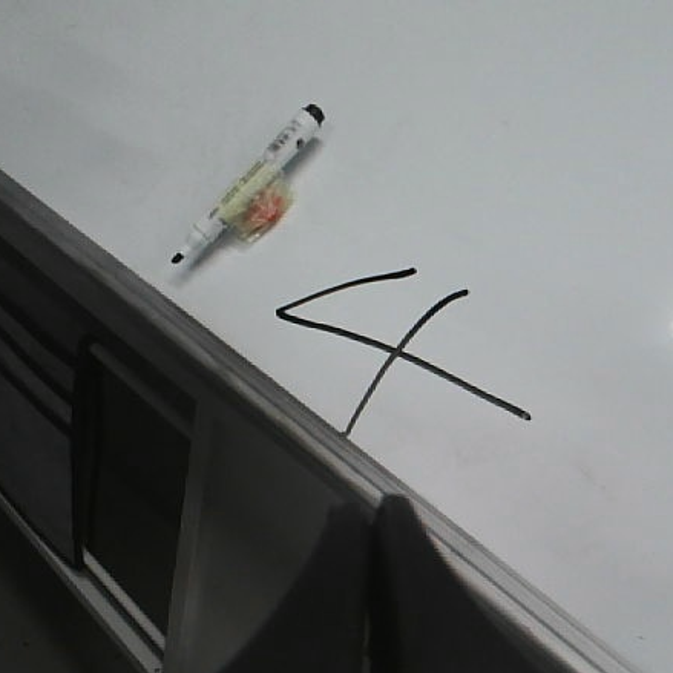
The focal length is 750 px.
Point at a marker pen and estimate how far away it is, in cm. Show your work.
Location: (299, 131)
Endpoints: (177, 263), (319, 110)
Size in pixels = sqrt((319 - 177)^2 + (263 - 110)^2) = 209 px
Actual size ≈ 13.3 cm
Distance = focal length * actual size / size in pixels = 750 * 13.3 / 209 = 47.7 cm
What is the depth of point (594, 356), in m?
0.383
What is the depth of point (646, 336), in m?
0.380
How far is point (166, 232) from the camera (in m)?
0.502
